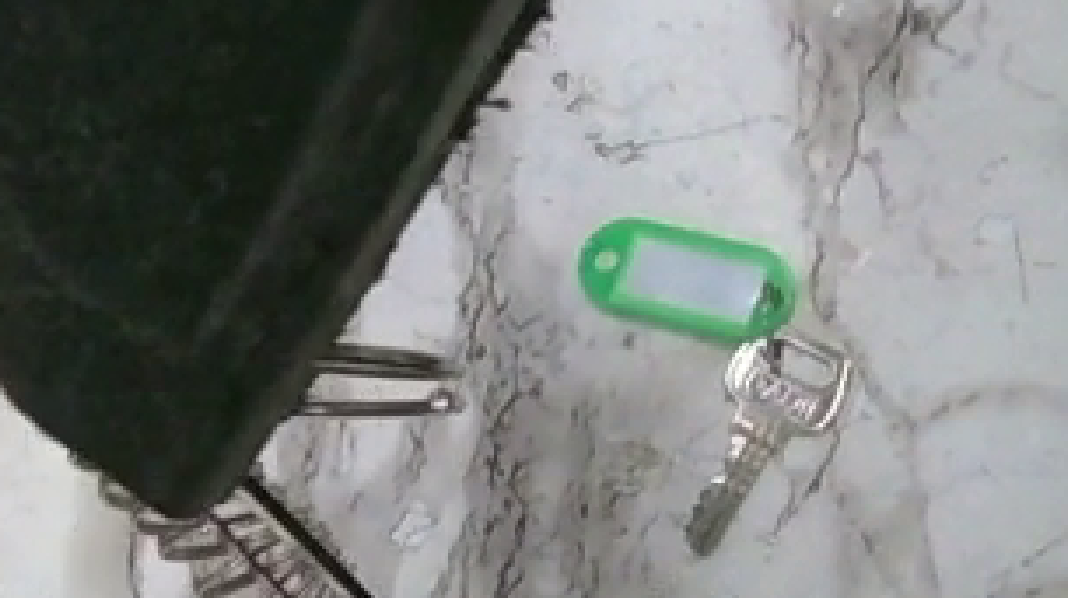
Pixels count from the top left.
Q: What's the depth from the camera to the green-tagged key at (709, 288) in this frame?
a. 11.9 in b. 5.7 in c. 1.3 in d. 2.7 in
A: a. 11.9 in
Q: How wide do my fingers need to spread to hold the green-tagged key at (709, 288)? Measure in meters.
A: 0.023 m
